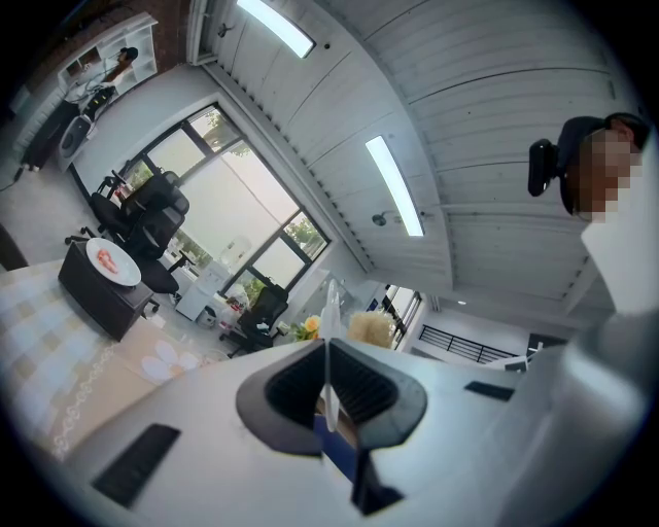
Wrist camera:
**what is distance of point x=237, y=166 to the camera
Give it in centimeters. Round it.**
219 centimeters.

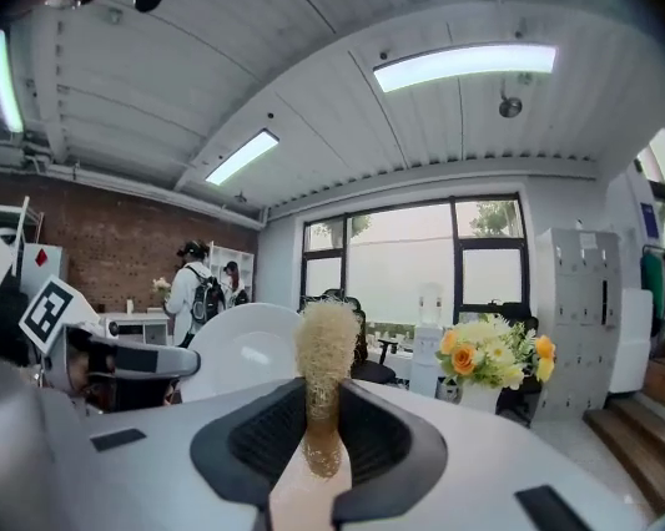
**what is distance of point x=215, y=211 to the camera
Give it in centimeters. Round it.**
301 centimeters.

